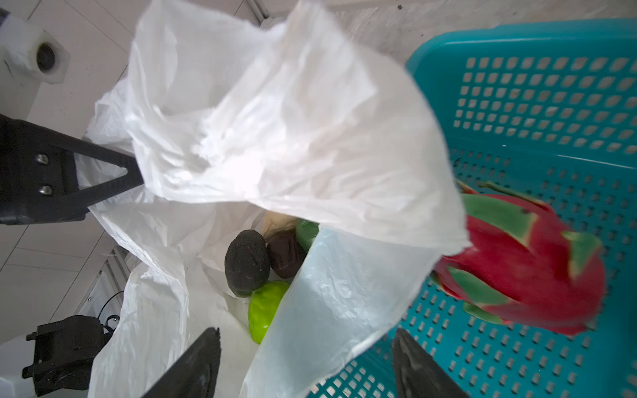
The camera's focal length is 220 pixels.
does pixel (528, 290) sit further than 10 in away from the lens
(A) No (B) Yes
A
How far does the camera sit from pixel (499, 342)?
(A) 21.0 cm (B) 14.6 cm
A
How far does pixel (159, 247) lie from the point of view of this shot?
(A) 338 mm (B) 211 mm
B
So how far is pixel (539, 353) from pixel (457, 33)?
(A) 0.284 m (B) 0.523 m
A
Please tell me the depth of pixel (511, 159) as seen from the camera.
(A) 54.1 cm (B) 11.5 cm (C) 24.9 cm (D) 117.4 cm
C
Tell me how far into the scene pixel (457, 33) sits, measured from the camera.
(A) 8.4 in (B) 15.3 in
A
